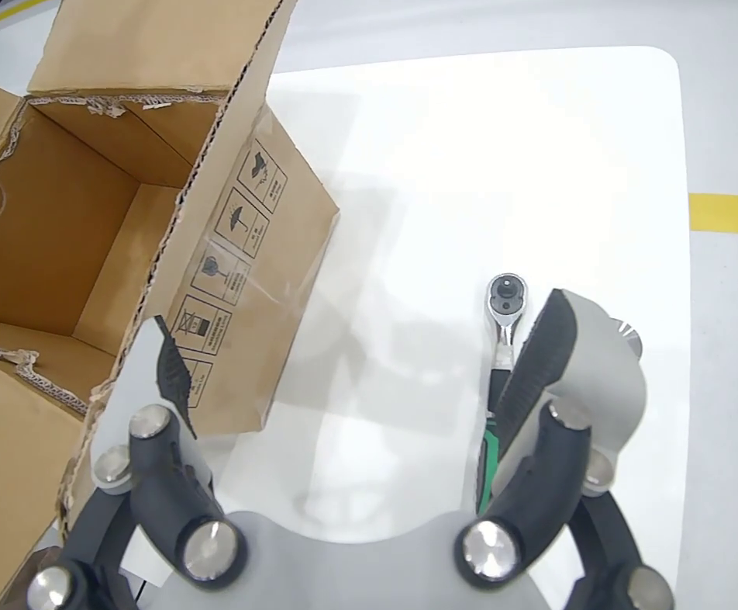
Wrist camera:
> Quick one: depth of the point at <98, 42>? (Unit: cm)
29.4 cm
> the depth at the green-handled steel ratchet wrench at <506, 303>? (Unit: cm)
30.7 cm
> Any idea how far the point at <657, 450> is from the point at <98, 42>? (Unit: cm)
55.6 cm
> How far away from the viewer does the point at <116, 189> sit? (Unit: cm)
42.6 cm
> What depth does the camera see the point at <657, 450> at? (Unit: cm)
27.3 cm
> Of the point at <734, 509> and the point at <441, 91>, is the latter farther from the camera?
nope
